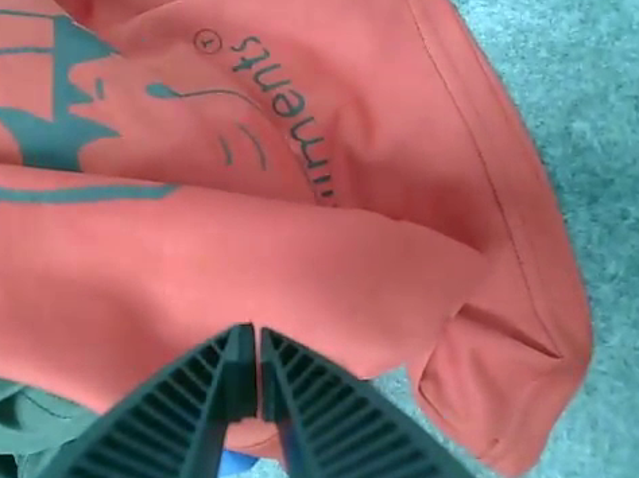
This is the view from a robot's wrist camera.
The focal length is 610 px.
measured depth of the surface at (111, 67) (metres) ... 0.177
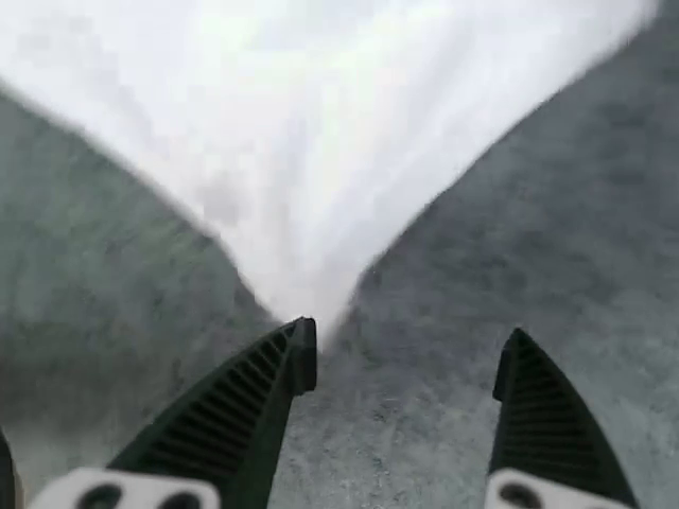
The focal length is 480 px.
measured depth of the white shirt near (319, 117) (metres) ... 0.166
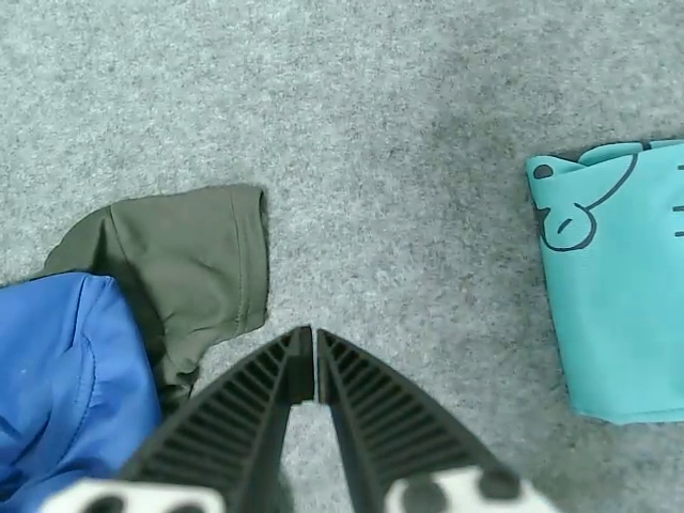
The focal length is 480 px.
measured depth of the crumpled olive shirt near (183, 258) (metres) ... 0.281
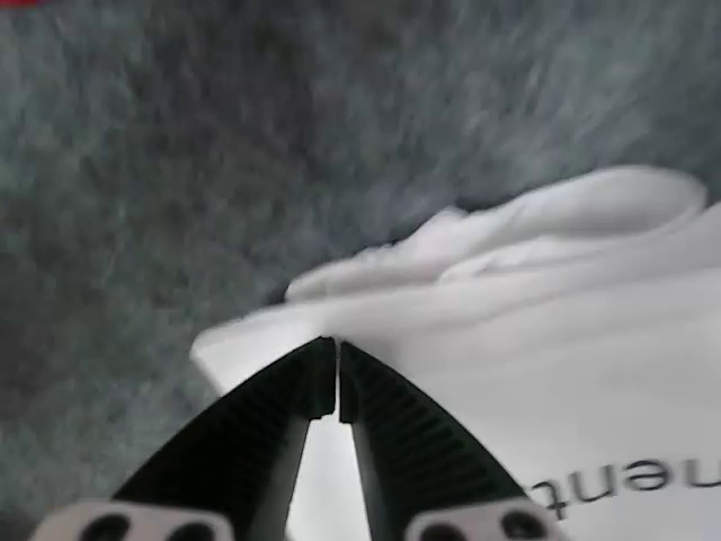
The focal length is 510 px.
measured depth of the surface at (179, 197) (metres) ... 0.148
